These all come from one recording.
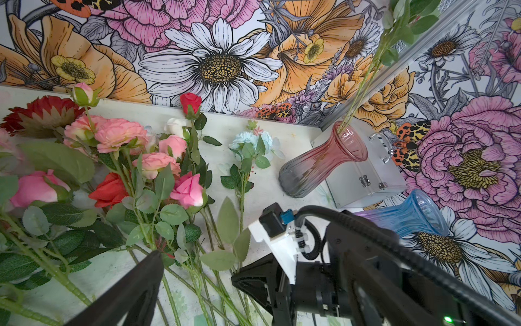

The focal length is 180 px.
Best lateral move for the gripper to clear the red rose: right.
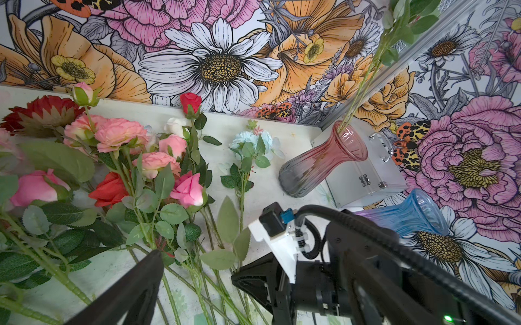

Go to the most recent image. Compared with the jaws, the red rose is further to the left in the image.
